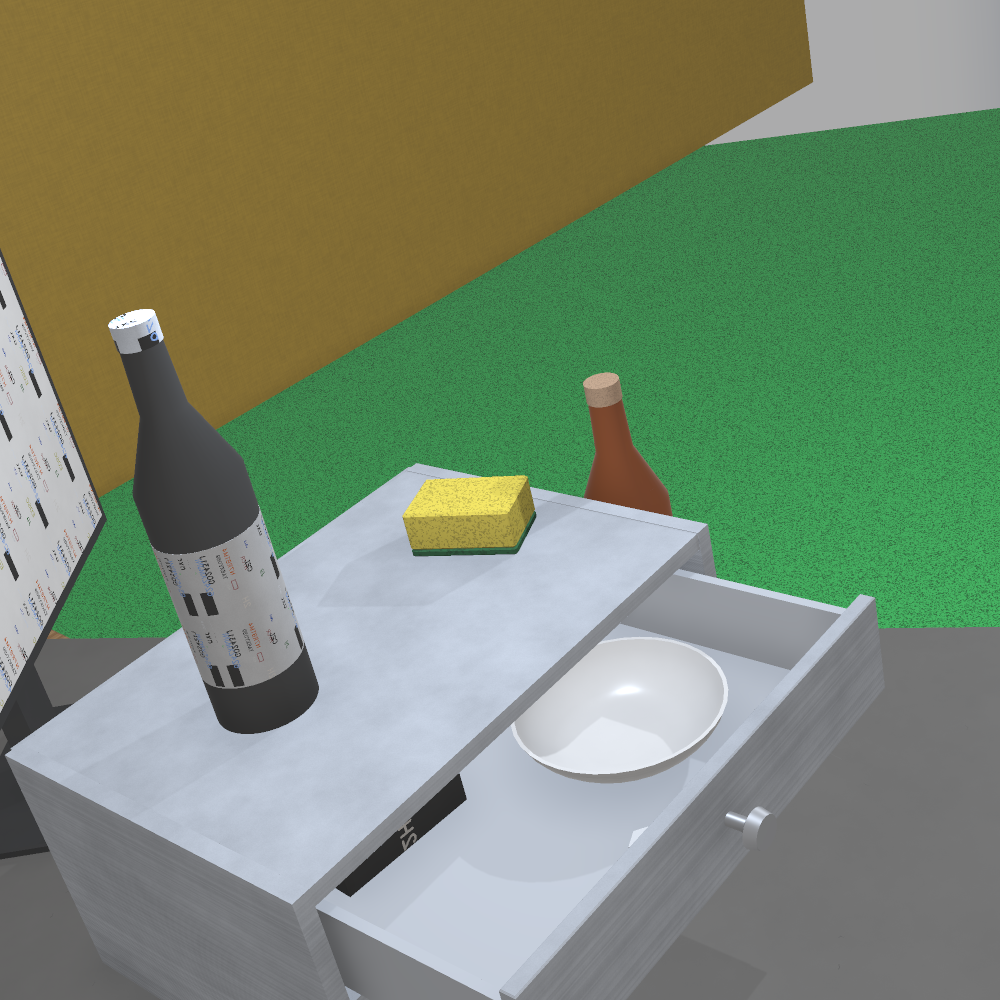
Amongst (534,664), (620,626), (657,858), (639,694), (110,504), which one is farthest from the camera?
(110,504)

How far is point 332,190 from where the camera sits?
4.215 m

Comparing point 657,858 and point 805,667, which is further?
point 805,667

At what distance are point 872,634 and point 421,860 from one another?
35.7 centimetres

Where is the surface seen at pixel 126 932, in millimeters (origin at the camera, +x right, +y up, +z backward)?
(-279, -323, -1089)

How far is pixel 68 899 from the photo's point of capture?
124.2 centimetres

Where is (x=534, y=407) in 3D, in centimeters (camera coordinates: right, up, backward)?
(8.9, 23.8, -375.5)

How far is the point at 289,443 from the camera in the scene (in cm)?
388.5

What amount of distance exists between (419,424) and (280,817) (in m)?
2.907

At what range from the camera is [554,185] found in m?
4.893

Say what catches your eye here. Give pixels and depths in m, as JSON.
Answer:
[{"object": "bottle", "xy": [212, 546], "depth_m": 0.952}]

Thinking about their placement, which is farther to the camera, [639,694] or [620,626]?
[620,626]

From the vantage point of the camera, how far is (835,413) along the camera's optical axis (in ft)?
11.077

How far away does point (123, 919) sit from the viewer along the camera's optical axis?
1078 mm

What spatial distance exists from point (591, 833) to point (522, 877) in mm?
58

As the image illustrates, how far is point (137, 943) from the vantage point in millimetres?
1085

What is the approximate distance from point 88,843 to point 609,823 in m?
0.372

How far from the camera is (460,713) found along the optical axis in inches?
39.06
